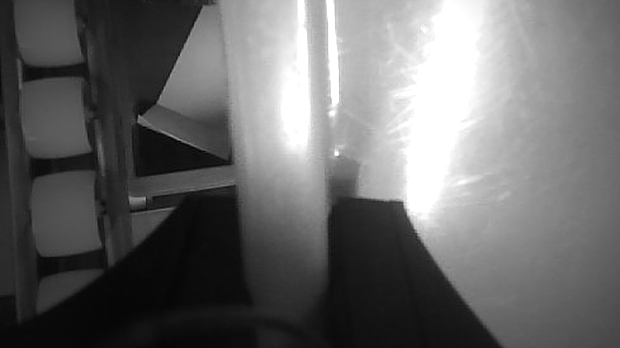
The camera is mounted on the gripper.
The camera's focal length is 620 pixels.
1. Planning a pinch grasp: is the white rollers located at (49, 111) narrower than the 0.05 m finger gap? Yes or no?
yes
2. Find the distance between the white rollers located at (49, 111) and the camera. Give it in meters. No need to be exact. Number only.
0.24
